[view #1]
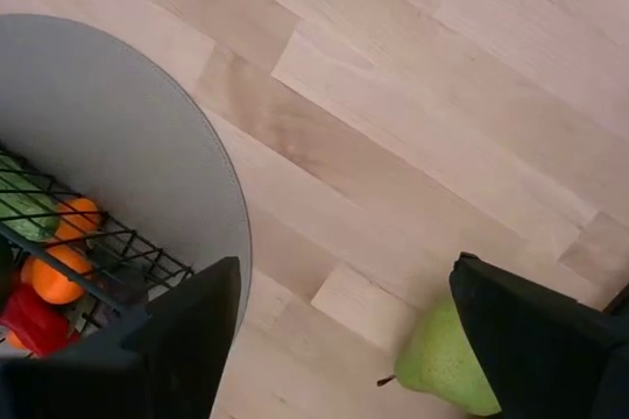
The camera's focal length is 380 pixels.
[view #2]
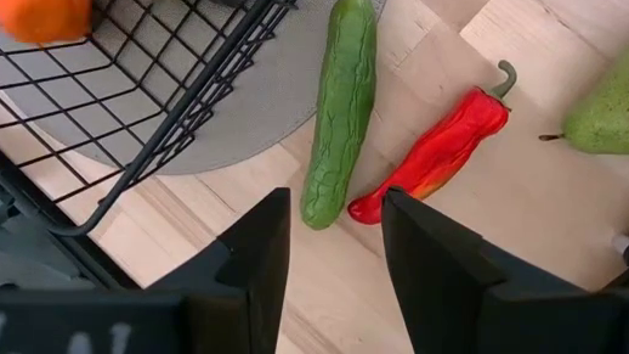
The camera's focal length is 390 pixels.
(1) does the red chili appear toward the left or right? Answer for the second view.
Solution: Right.
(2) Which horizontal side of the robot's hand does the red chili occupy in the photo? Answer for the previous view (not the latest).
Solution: Left.
